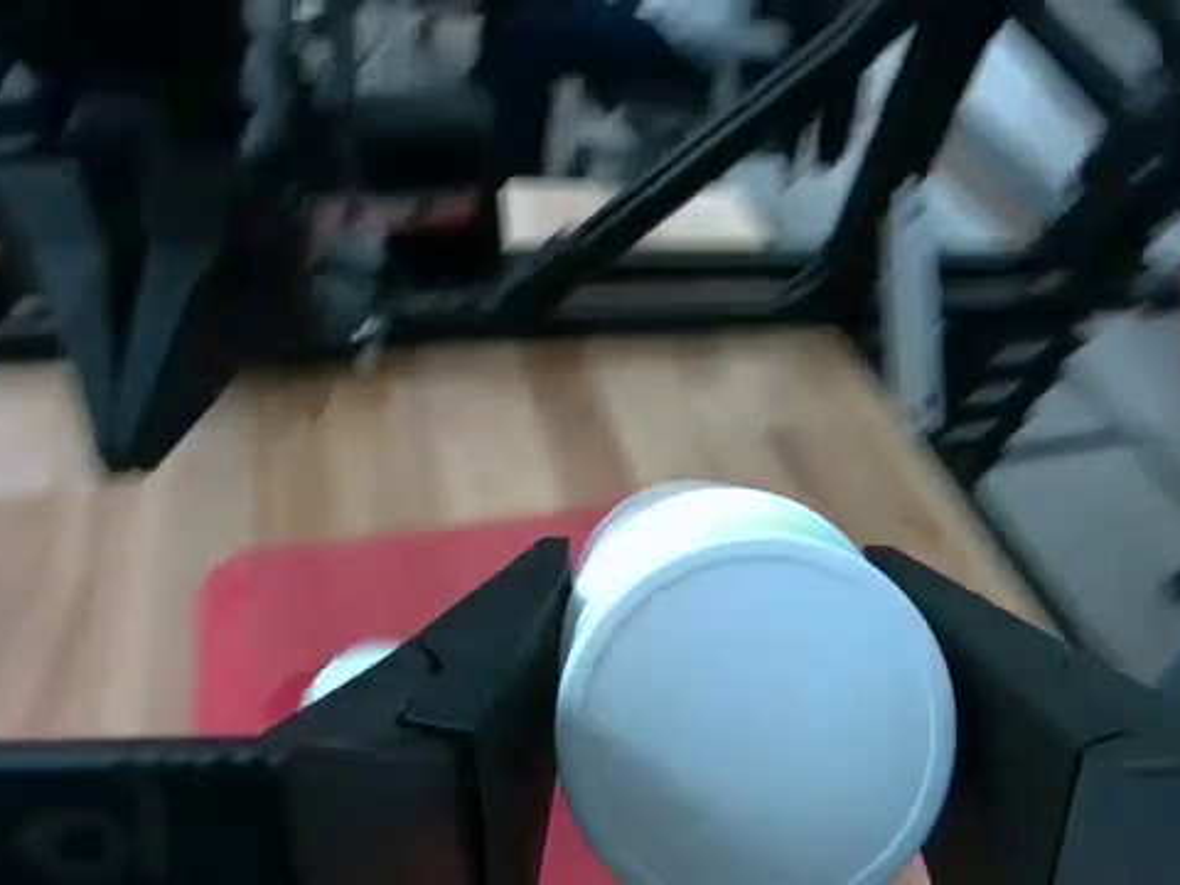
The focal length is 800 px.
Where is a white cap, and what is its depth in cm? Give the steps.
Location: (758, 726)
Edge pixels: (561, 687), (950, 687)
Apparent span = 950 - 561 = 389 px
Actual span ≈ 3.5 cm
Distance = focal length * actual span / apparent span = 800 * 3.5 / 389 = 7.2 cm
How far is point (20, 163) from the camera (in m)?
0.187
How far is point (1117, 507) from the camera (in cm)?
181.4
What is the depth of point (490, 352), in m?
0.458
